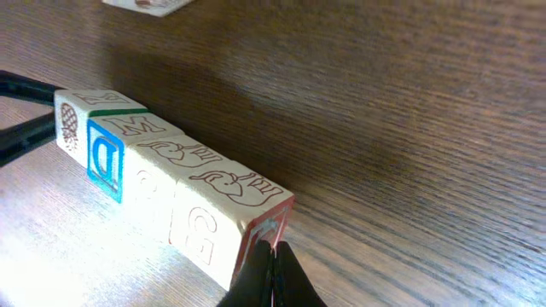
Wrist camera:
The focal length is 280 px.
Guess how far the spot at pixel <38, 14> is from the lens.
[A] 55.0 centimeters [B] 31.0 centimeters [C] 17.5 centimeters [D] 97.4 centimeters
[C] 17.5 centimeters
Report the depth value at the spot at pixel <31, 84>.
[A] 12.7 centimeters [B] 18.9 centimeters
[A] 12.7 centimeters
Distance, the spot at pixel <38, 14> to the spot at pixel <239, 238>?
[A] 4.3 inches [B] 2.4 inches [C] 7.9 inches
[C] 7.9 inches
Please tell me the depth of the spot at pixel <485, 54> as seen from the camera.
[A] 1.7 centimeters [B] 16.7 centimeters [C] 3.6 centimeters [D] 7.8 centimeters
[D] 7.8 centimeters
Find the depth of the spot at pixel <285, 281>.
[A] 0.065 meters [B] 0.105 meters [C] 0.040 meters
[A] 0.065 meters
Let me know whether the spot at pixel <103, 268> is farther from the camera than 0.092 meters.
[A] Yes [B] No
[A] Yes
